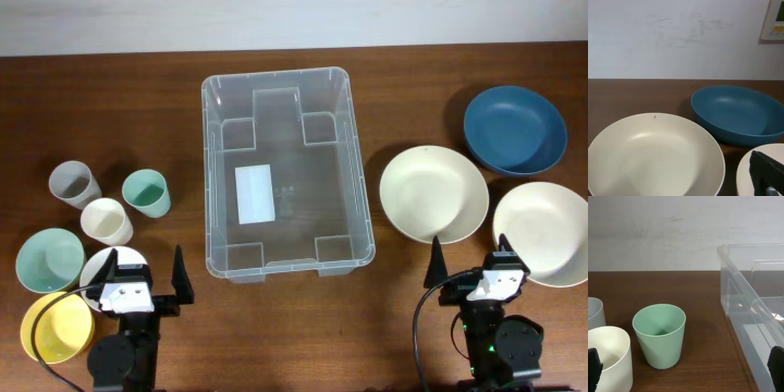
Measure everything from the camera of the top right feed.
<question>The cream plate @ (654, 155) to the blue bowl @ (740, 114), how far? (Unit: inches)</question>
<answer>9.9 inches</answer>
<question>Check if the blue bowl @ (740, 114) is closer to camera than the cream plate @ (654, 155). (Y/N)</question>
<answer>N</answer>
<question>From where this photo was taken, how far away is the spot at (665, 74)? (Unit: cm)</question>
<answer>61.0 centimeters.</answer>
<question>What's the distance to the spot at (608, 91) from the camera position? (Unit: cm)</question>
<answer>Maybe 50.8 centimeters.</answer>
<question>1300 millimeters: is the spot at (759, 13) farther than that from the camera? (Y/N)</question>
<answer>N</answer>
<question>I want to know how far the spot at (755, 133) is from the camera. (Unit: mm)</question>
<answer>It's roughly 409 millimeters from the lens.</answer>
